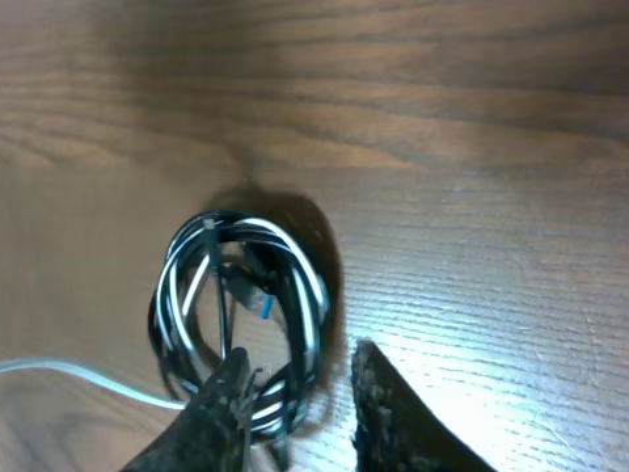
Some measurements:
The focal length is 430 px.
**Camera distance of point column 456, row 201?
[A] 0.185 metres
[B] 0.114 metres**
A

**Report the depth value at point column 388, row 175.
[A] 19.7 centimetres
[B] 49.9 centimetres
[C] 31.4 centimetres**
A

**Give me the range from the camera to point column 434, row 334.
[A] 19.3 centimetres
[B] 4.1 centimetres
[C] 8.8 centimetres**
A

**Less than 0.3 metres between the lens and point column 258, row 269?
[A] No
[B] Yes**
B

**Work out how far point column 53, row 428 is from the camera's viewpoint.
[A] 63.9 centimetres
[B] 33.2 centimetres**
B

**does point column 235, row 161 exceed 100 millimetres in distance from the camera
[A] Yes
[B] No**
A

